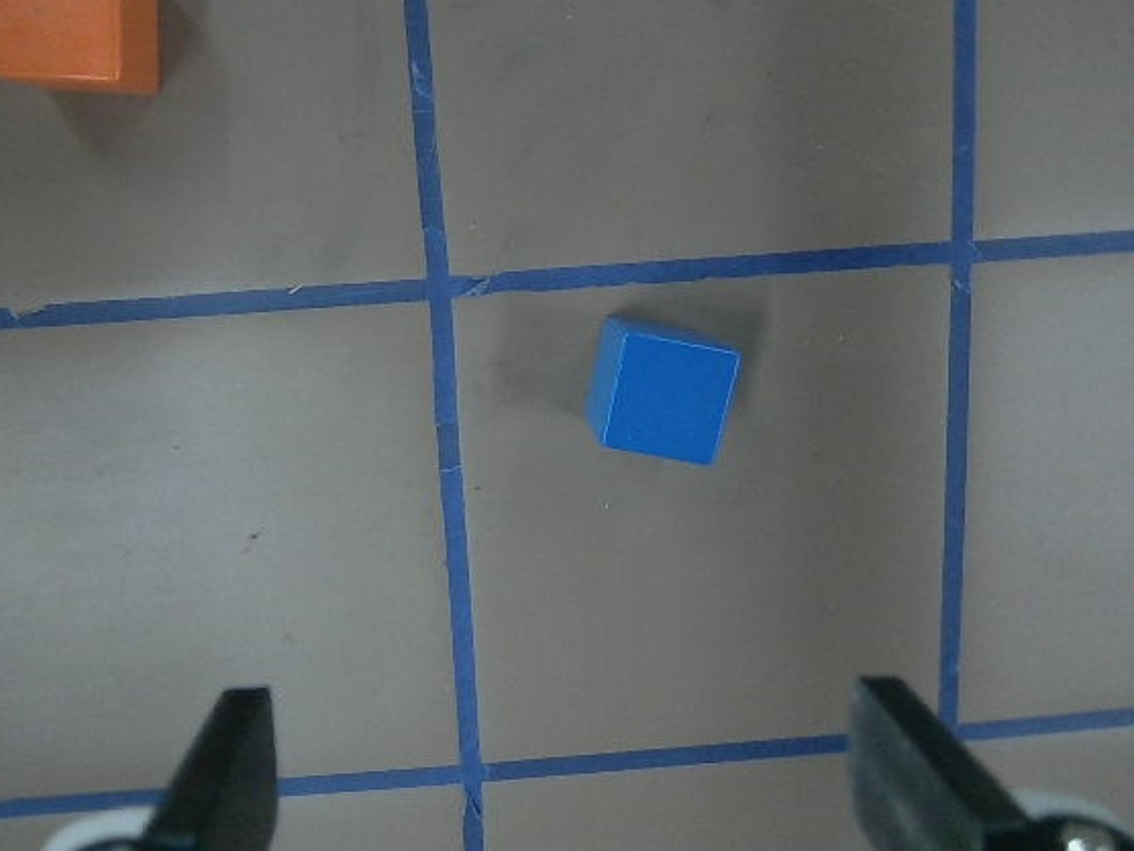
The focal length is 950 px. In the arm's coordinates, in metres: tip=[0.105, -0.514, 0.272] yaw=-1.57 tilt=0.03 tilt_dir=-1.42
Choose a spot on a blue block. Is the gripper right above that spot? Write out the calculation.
Blue block: pixel (665, 380)
Where the gripper would land: (494, 424)
Offset right in the image ≈ 0.068 m
Offset up in the image ≈ 0.025 m
Image right, in the arm's axes = (cos(yaw), sin(yaw)) = (cos(-1.57), sin(-1.57)) = (0.001, -1.000)
Image up, in the arm's axes = (-sin(yaw), cos(yaw)) = (1.000, 0.001)
Move = offset right · image right + offset up · image up = 0.068 · (0.001, -1.000) + 0.025 · (1.000, 0.001) = (0.025, -0.068) m
New position = tip + move = (0.105, -0.514) + (0.025, -0.068) = (0.130, -0.582) m
Length of the move = √(0.025² + (-0.068)²) = 0.072 m
Lined up (within 0.02 m)? 0.072 ≥ 0.02, so no
